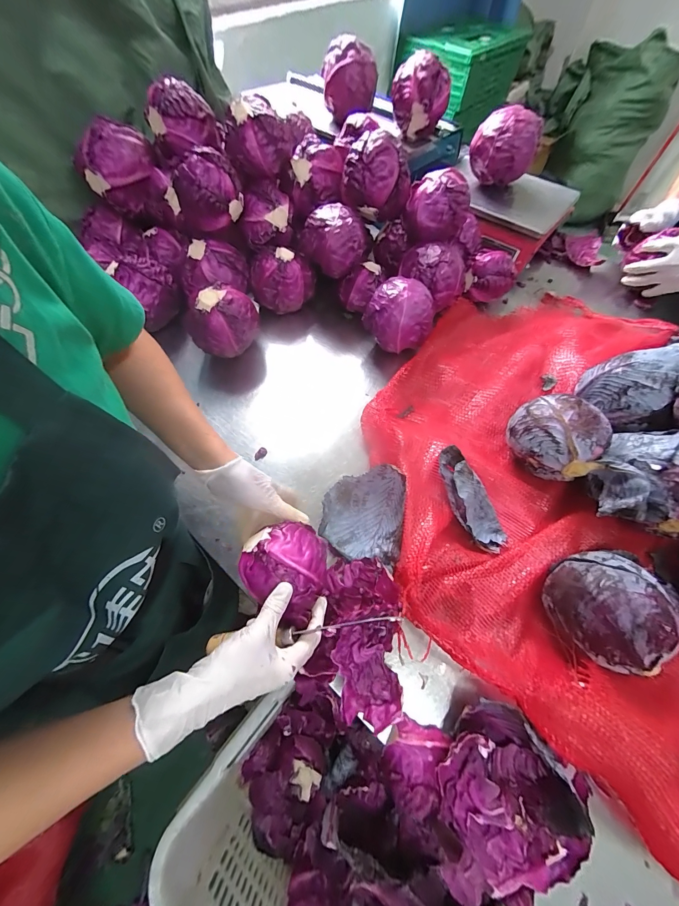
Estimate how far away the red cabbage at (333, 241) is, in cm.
56.4
